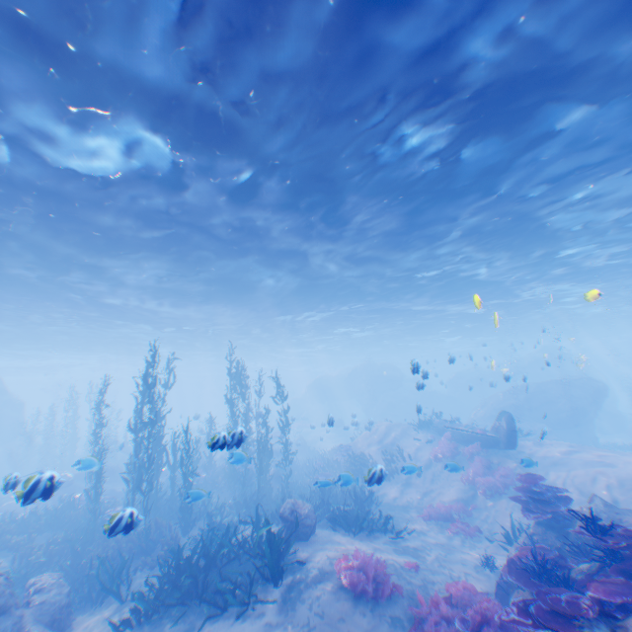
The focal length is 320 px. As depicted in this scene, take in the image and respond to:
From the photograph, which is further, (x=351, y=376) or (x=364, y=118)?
(x=351, y=376)

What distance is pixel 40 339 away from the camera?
30.5 metres

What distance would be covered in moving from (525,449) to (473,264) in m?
10.4

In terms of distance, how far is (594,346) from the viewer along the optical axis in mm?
72125

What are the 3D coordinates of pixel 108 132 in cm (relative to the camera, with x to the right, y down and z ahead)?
(-548, -483, 834)

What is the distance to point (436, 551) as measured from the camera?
10.6 metres

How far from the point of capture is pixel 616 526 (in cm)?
619

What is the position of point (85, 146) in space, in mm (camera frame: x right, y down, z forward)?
(-6362, -4673, 8719)

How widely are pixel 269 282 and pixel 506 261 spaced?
1434 centimetres

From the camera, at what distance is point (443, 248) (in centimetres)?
1655

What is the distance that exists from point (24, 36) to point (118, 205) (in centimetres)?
565

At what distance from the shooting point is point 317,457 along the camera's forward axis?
83.3 ft

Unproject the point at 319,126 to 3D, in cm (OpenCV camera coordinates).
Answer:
(9, -514, 859)

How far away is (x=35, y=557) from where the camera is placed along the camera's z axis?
11945 millimetres

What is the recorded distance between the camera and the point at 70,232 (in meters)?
12.8

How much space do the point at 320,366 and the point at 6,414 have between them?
185 ft

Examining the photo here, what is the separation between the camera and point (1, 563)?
1078 cm

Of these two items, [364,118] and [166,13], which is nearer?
[166,13]

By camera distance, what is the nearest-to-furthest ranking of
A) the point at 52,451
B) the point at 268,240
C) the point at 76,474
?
the point at 268,240, the point at 76,474, the point at 52,451

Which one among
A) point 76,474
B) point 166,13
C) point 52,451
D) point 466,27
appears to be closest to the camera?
point 166,13

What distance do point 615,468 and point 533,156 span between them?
40.8 feet

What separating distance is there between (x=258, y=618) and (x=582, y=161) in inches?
638
